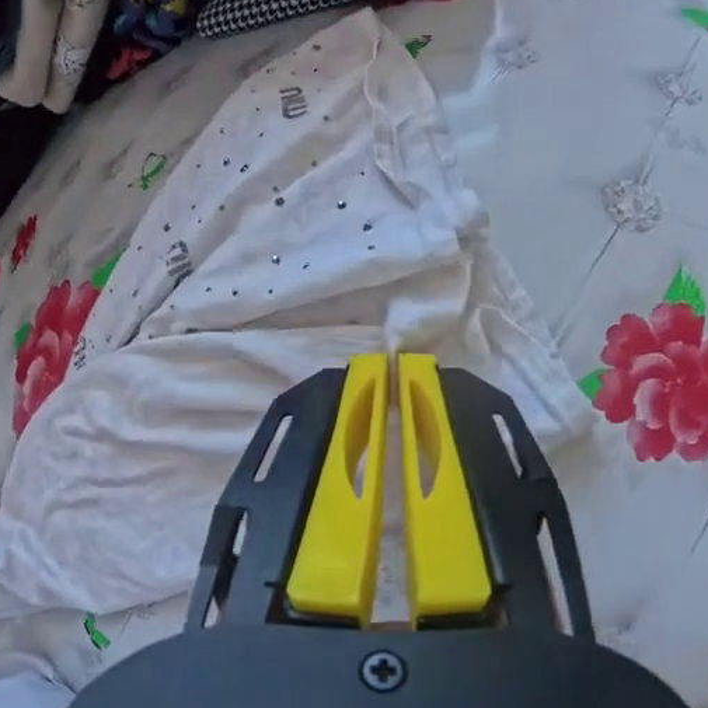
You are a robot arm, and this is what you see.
The depth of the spot at column 597, row 356 is 0.180 m.
From the lens, the spot at column 527, row 293 is about 0.198 m away.
Between the spot at column 208, row 96 and the spot at column 480, row 677, the lens is nearest to the spot at column 480, row 677.
The spot at column 658, row 600 has a depth from the camera of 0.139 m.
Between the spot at column 698, row 366 and the spot at column 478, row 189, the nearer to the camera turns out to be the spot at column 698, row 366.
The straight-line distance between the spot at column 480, row 677 and the spot at column 478, row 189 is 0.239 m.
